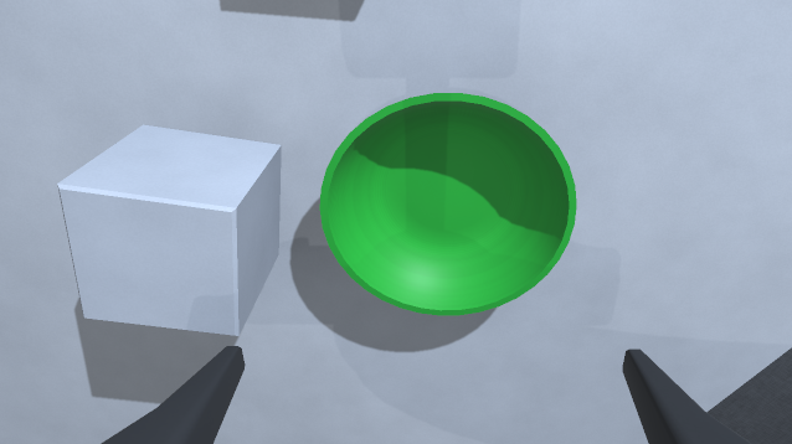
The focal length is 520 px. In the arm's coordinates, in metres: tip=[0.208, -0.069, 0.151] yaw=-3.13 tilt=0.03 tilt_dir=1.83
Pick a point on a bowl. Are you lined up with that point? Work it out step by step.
Bowl: pixel (448, 204)
Spot straight below the gripper: (437, 199)
Gap right in the image: about 0.005 m
Gap up in the image: about -0.002 m
Image right, in the arm's axes = (cos(yaw), sin(yaw)) = (cos(-3.13), sin(-3.13)) = (-1.000, -0.012)
Image up, in the arm's axes = (-sin(yaw), cos(yaw)) = (0.012, -1.000)
Move = gap right * image right + gap up * image up = 0.005 * (-1.000, -0.012) + (-0.002) * (0.012, -1.000) = (-0.005, 0.002) m
New position = tip + move = (0.208, -0.069) + (-0.005, 0.002) = (0.203, -0.067) m
Distance to move = sqrt((-0.005)^2 + 0.002^2) = 0.005 m
Lined up (within 0.02 m)? 0.005 < 0.02, so yes
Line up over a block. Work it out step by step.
Block: pixel (174, 228)
Spot straight below the gripper: (437, 199)
Gap right in the image: about -0.088 m
Gap up in the image: about 0.016 m (measured in the arm's xy plane; from this camera angle, the point appears below the landing spot)
Image right, in the arm's axes = (cos(yaw), sin(yaw)) = (cos(-3.13), sin(-3.13)) = (-1.000, -0.012)
Image up, in the arm's axes = (-sin(yaw), cos(yaw)) = (0.012, -1.000)
Move = gap right * image right + gap up * image up = -0.088 * (-1.000, -0.012) + 0.016 * (0.012, -1.000) = (0.088, -0.015) m
New position = tip + move = (0.208, -0.069) + (0.088, -0.015) = (0.296, -0.084) m
Distance to move = sqrt(0.088^2 + (-0.015)^2) = 0.089 m
Lined up to begin with (within 0.02 m)? 0.089 >= 0.02, so no
